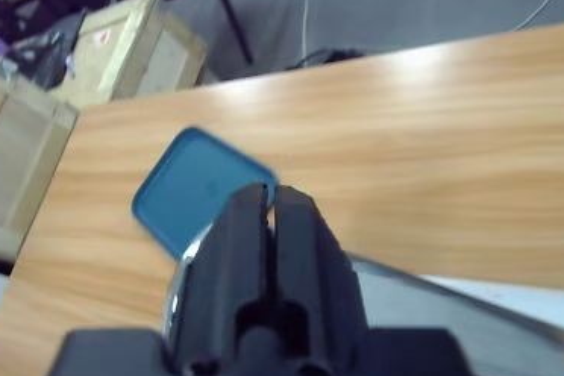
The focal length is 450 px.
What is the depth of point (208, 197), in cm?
61.5
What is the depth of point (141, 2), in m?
1.636
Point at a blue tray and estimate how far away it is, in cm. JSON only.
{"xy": [200, 170], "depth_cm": 64.9}
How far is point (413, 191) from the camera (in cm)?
45.8
